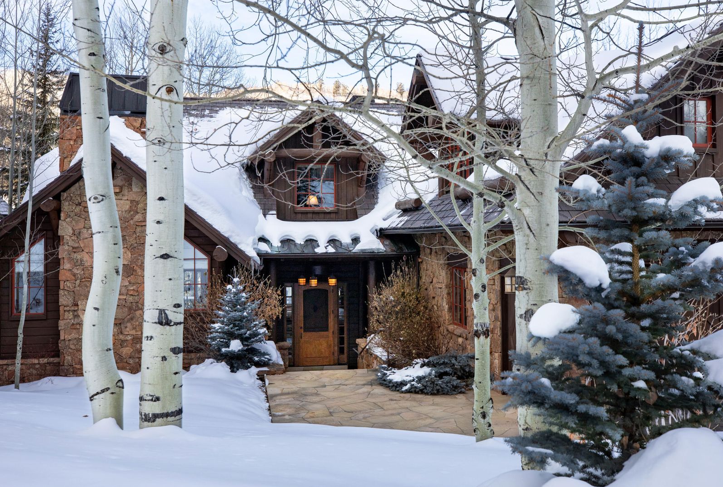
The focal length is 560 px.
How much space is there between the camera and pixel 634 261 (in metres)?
3.00

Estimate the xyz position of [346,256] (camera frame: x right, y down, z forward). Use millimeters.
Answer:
(-341, 297, 12611)

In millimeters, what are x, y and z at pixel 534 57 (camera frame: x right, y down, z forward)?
(1030, -1110, 3256)

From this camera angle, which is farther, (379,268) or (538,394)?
(379,268)

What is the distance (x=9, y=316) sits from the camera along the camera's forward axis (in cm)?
1100

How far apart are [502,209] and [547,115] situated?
3.72 meters

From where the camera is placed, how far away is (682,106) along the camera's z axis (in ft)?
30.5

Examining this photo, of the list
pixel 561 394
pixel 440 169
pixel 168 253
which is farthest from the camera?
pixel 168 253

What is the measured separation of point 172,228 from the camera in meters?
4.54

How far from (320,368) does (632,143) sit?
11430 millimetres

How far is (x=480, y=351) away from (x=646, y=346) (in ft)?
10.5

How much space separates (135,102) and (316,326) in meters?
6.74

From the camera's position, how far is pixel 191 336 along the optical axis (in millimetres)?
11352

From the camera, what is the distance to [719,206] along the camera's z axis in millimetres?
3652

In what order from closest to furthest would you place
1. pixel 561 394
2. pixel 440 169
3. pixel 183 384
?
pixel 561 394, pixel 440 169, pixel 183 384

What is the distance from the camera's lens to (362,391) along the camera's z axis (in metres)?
9.57

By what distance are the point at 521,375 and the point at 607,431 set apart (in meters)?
0.45

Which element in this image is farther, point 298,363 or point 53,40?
point 298,363

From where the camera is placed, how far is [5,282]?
36.1ft

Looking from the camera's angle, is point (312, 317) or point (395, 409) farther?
point (312, 317)

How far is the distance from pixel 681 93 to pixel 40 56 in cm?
1168

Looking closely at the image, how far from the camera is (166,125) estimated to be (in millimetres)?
4529

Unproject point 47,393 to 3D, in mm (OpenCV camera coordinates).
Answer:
(-4680, 2238, 8550)
